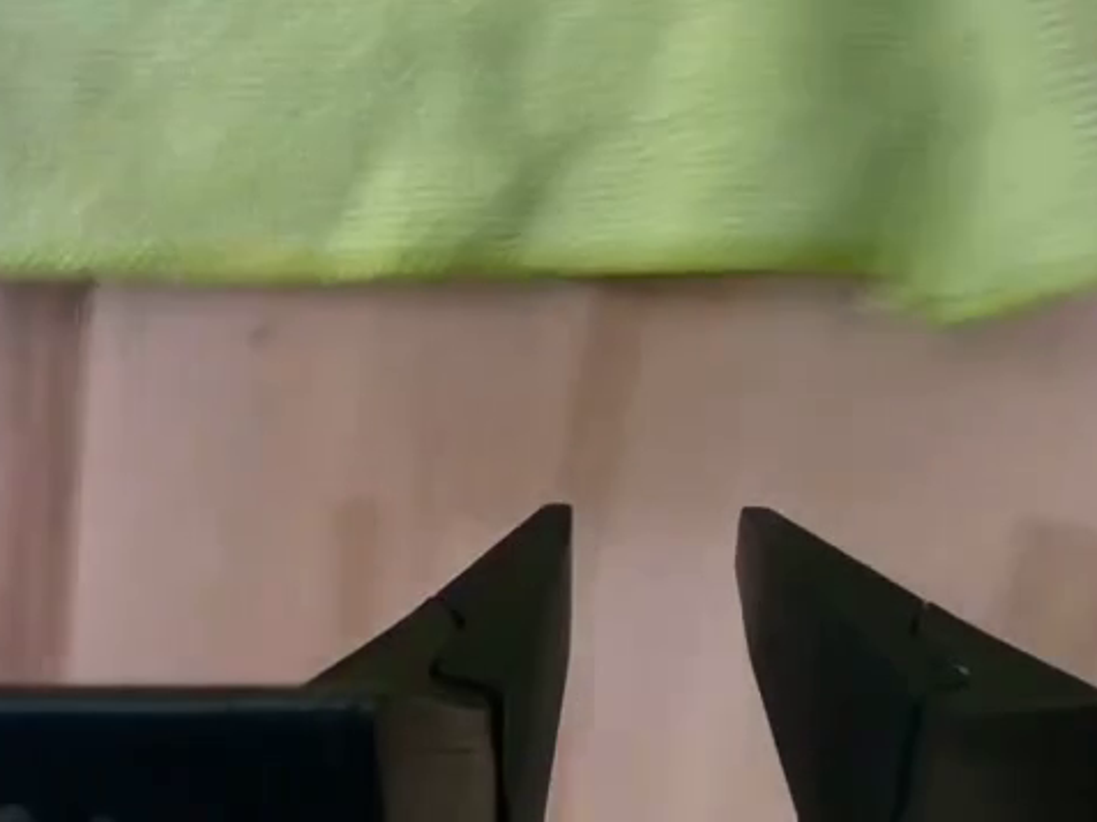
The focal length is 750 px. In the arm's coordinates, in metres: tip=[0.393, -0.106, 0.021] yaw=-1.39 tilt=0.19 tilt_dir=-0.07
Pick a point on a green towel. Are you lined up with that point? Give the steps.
Green towel: at (899, 139)
Going straight down, the gripper lands at: (645, 485)
Offset right in the picture ≈ 0.042 m
Offset up in the picture ≈ 0.062 m
Picture right, in the arm's axes = (cos(yaw), sin(yaw)) = (cos(-1.39), sin(-1.39)) = (0.180, -0.984)
Picture up, in the arm's axes = (-sin(yaw), cos(yaw)) = (0.984, 0.180)
Move = offset right × picture right + offset up × picture up = 0.042 × (0.180, -0.984) + 0.062 × (0.984, 0.180) = (0.069, -0.030) m
New position = tip + move = (0.393, -0.106) + (0.069, -0.030) = (0.462, -0.136) m
Distance to move = √(0.069² + (-0.030)²) = 0.075 m
Lined up (within 0.02 m)? 0.075 ≥ 0.02, so no
